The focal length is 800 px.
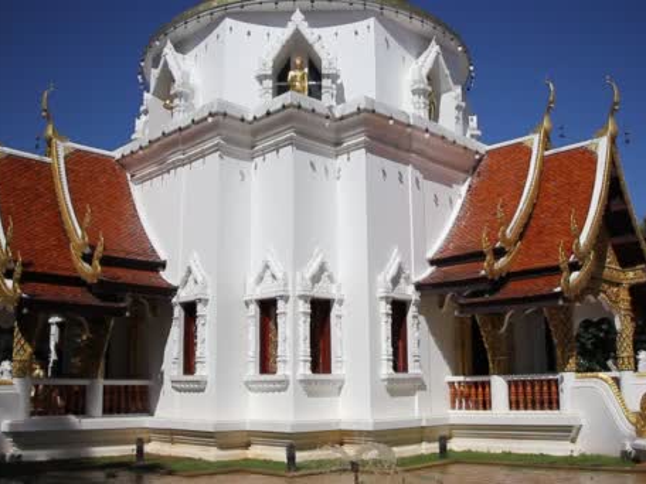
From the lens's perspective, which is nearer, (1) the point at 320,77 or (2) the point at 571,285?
(2) the point at 571,285

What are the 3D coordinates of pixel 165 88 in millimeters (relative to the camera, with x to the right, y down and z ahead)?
(-3007, -2930, 15319)

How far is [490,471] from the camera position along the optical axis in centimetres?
1025

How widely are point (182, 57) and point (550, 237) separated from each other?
7.44 m

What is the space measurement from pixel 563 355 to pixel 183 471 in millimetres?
5636

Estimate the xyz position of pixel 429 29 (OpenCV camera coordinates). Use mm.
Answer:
(2018, -4021, 14966)

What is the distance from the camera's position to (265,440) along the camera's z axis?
37.7 feet

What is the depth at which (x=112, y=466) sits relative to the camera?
11495 mm

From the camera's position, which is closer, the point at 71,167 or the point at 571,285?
the point at 571,285

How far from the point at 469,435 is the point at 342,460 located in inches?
96.7

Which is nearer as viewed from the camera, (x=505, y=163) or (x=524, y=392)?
(x=524, y=392)

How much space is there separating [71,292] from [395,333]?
497 cm

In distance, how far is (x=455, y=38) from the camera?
15733 millimetres

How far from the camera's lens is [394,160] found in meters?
12.9

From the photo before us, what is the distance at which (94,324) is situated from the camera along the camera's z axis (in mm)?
12888

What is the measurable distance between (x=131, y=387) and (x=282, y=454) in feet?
10.1

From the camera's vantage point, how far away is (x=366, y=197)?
12.2 m

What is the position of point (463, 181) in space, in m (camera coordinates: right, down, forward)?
(2.55, -1.09, 14.36)

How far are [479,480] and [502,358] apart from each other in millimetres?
3196

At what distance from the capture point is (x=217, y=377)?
11.7 m

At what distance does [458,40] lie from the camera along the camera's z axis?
52.0ft
